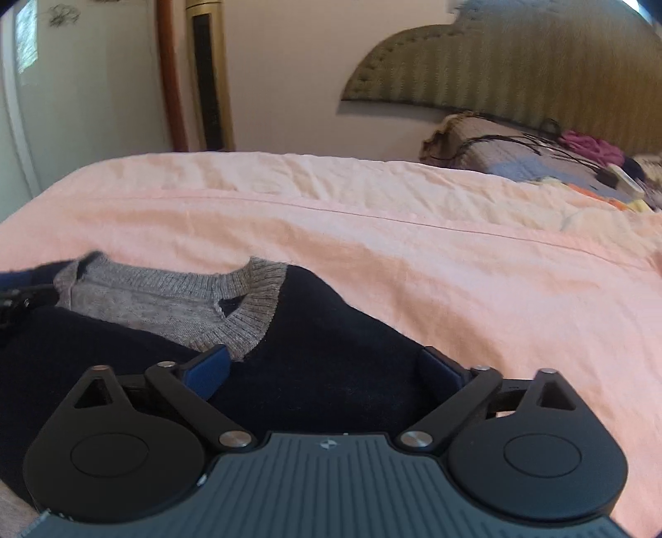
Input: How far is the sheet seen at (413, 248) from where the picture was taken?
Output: 22.0 cm.
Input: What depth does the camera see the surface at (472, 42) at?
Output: 73.1 cm.
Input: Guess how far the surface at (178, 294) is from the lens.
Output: 18.6 cm.
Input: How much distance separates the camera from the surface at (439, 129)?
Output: 88.8 cm.
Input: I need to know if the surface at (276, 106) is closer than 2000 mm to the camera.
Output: Yes.
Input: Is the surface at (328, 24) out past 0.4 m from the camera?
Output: Yes.
